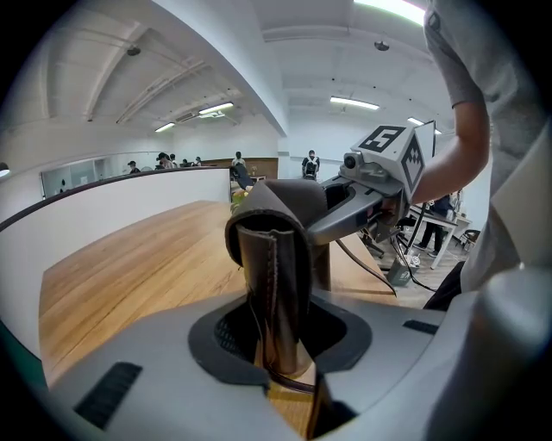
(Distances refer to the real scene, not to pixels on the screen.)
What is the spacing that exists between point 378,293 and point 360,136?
16.842 feet

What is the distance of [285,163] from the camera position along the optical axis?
4.33 metres

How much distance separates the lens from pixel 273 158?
454.9cm

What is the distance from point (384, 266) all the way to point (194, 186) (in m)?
2.21

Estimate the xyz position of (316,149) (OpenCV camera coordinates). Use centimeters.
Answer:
(137.5, -240.9, 393.0)

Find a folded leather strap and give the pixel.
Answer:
(272,267)

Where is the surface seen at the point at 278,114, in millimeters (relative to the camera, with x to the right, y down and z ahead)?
(73, -2531, 2585)

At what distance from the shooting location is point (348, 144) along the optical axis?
363.1cm

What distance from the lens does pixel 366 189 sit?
0.14m

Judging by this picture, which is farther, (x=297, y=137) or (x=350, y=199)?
(x=297, y=137)

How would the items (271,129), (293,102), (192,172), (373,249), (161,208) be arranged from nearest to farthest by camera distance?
(161,208) → (192,172) → (373,249) → (293,102) → (271,129)

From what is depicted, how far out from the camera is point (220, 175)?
1.15 metres

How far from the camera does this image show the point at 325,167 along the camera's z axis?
4.07 metres

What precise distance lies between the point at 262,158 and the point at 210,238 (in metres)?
4.85

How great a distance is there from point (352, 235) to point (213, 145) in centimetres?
579.0

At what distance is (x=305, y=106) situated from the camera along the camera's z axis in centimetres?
341.4

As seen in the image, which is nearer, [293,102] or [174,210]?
[174,210]

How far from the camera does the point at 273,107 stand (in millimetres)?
2250
